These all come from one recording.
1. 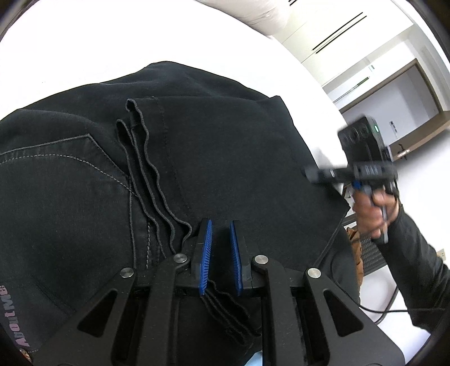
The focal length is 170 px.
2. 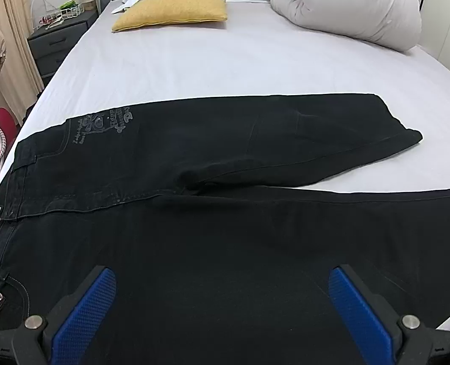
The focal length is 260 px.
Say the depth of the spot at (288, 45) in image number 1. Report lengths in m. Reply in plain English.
Seen from the camera, the spot at (288, 45) in image number 1 lies at a depth of 1.6 metres.
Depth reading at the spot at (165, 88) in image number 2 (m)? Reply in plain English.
In camera coordinates, the spot at (165, 88) in image number 2 has a depth of 0.5 metres.
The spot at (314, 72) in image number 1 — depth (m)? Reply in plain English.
The spot at (314, 72) in image number 1 has a depth from the camera of 1.7 metres.
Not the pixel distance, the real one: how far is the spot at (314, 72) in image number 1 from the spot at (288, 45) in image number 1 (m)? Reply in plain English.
A straight line from the spot at (314, 72) in image number 1 to the spot at (288, 45) in image number 1 would be 0.5 metres long.
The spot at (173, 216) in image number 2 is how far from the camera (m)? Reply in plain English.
The z-distance from the camera to the spot at (173, 216) in image number 2 is 0.3 metres.
